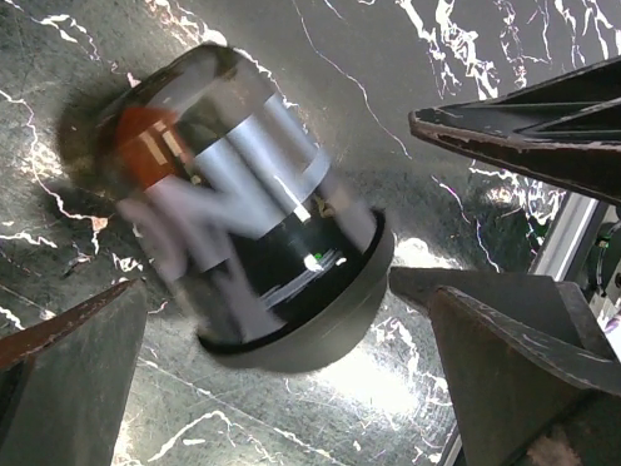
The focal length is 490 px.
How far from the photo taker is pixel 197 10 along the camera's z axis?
204 millimetres

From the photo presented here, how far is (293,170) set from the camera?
155 millimetres

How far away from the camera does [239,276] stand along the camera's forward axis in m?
0.154

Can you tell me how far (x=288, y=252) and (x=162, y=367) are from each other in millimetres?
103

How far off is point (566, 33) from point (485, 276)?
0.281m

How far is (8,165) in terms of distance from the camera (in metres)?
0.170

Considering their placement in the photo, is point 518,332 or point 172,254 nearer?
point 518,332

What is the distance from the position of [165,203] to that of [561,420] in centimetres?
11.9

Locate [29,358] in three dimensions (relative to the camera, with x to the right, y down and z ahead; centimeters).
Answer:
(-4.9, 2.2, 8.3)

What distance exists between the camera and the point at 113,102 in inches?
7.41

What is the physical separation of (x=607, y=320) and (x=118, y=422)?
468 millimetres

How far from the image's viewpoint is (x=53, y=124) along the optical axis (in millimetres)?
177

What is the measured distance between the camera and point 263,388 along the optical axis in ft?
0.827

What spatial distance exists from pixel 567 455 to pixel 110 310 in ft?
0.326

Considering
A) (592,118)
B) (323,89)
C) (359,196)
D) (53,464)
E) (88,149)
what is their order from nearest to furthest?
(53,464)
(592,118)
(88,149)
(323,89)
(359,196)

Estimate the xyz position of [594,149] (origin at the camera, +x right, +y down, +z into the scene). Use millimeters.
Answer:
(71, -21, 123)

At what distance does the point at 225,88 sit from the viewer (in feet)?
0.498

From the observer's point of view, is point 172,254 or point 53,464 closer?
point 53,464

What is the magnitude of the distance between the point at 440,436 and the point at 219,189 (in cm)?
28.7

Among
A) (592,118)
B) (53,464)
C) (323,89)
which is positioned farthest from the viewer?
(323,89)

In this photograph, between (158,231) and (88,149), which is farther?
(88,149)

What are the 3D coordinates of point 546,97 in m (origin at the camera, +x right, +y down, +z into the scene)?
(0.076, -0.044, 0.159)

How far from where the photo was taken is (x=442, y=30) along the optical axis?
0.974 ft
